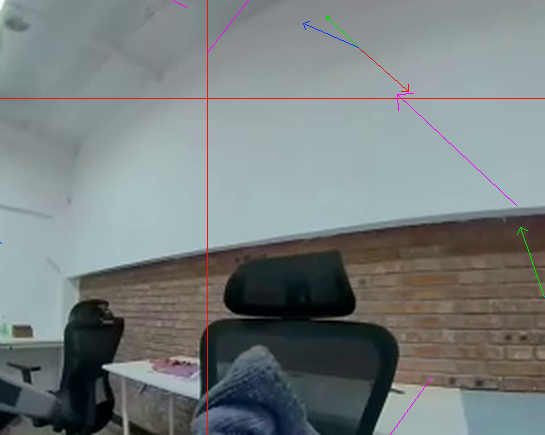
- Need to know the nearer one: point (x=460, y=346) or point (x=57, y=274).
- point (x=460, y=346)
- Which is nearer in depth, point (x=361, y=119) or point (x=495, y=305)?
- point (x=495, y=305)
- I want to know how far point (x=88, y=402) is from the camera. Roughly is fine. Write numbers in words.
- one hundred twenty centimetres
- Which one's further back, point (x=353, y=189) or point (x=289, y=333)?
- point (x=353, y=189)
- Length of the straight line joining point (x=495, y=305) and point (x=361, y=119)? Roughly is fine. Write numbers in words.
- ninety-five centimetres
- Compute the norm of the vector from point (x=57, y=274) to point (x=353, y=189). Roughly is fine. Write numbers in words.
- three hundred fourteen centimetres
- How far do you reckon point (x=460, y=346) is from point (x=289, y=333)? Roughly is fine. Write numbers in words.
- eighty-one centimetres
